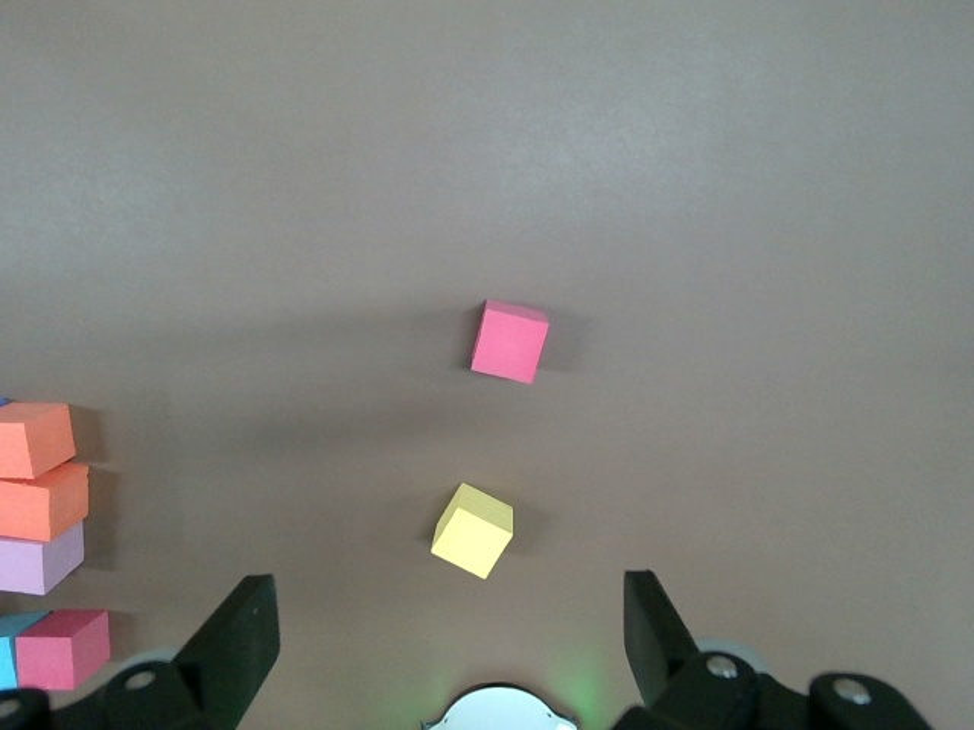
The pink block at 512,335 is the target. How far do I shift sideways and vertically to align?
Right by 3.4 centimetres, up by 4.5 centimetres
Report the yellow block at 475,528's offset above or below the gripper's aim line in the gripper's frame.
Down by 14.9 centimetres
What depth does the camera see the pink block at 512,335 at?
53.8 centimetres
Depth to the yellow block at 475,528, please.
58.8 centimetres
